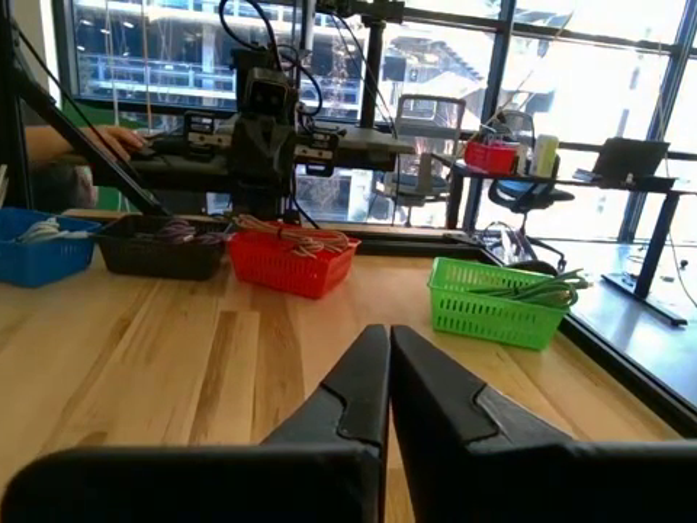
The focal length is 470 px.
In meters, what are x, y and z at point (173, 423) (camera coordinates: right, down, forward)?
(-0.134, 0.124, 0.358)

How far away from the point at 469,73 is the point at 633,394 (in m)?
3.512

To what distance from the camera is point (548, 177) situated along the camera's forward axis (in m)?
2.429

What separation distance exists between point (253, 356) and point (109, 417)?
138 mm

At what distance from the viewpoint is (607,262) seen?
3660 mm

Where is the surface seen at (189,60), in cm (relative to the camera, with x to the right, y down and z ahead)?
(-108.7, -137.5, 319.7)

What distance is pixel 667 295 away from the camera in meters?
3.132

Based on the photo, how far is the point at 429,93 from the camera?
10.963ft

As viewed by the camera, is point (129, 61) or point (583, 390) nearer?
point (583, 390)

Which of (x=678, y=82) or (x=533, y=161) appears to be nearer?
(x=533, y=161)

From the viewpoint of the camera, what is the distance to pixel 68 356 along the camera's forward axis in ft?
1.396

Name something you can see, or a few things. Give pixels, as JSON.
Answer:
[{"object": "green cable", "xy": [539, 285]}]

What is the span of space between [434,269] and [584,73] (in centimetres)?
384.6

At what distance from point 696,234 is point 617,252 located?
96.3 cm

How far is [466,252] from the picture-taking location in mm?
813

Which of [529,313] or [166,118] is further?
[166,118]

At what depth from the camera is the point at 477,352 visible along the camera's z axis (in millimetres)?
508

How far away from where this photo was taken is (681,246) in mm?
4159
